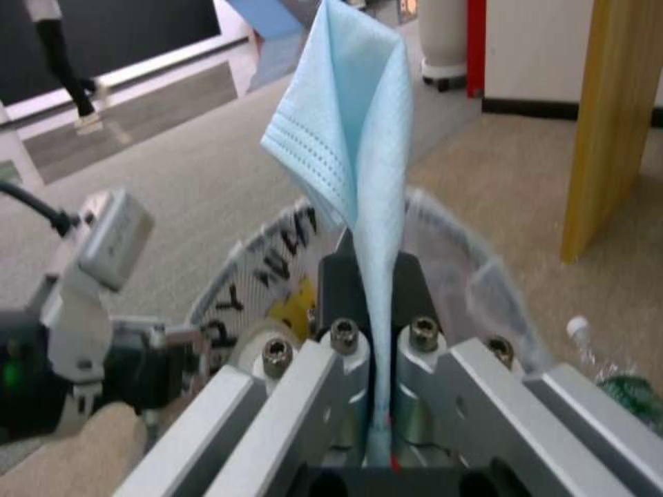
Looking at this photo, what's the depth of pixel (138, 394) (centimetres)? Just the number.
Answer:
16.3
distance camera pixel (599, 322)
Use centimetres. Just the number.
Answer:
56.8
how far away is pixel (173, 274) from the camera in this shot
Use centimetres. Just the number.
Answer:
107.9
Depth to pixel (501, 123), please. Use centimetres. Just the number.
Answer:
121.2
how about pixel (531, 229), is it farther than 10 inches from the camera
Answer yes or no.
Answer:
Yes
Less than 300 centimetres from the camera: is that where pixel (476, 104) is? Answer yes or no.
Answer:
Yes
